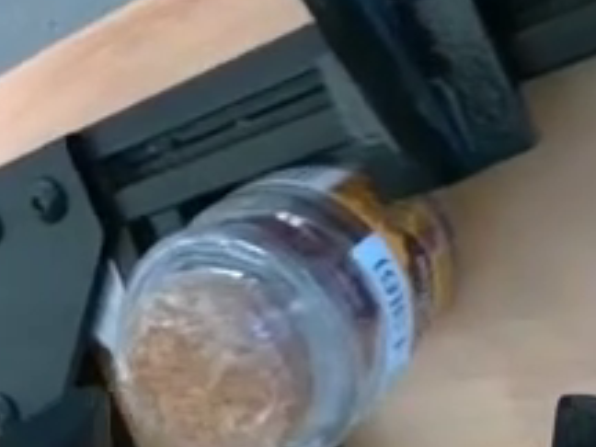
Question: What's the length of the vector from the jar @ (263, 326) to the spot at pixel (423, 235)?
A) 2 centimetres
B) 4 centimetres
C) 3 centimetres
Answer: B

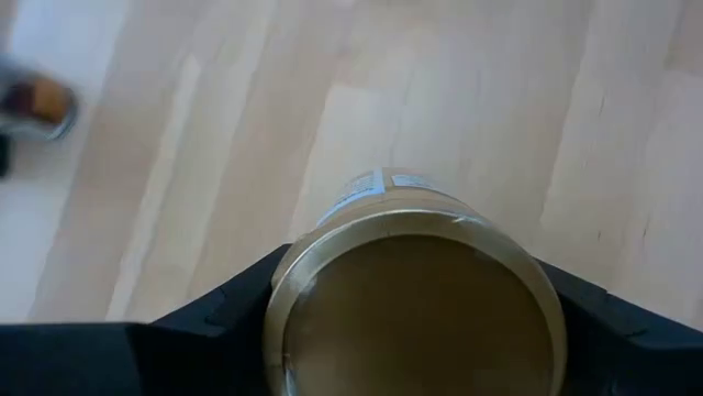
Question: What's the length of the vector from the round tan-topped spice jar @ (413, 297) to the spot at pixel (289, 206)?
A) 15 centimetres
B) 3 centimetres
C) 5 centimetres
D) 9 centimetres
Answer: A

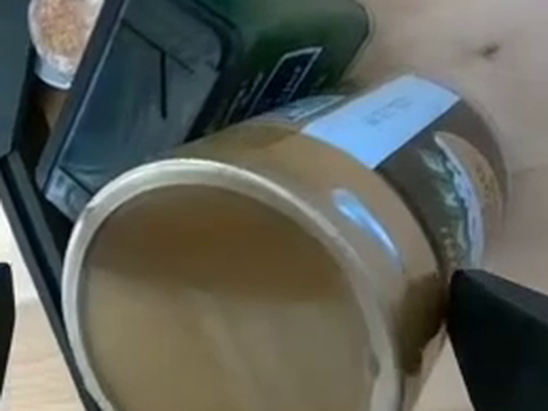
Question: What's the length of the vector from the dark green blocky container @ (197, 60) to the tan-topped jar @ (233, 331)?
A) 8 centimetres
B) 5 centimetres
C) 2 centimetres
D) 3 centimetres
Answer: B

